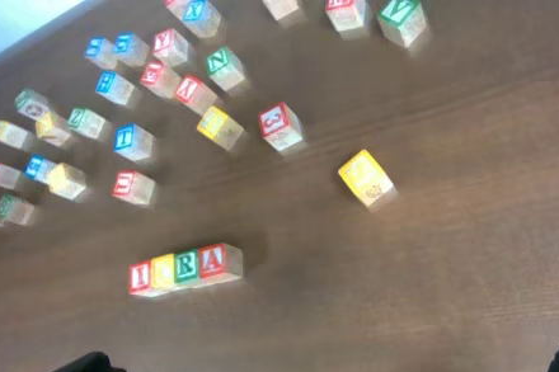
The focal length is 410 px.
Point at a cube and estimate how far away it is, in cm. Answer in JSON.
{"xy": [134, 188], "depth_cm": 46.4}
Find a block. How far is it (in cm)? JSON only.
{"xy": [365, 178], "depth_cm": 34.4}
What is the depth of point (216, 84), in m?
0.493
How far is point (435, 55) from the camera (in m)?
0.381
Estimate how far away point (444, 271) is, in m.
0.327
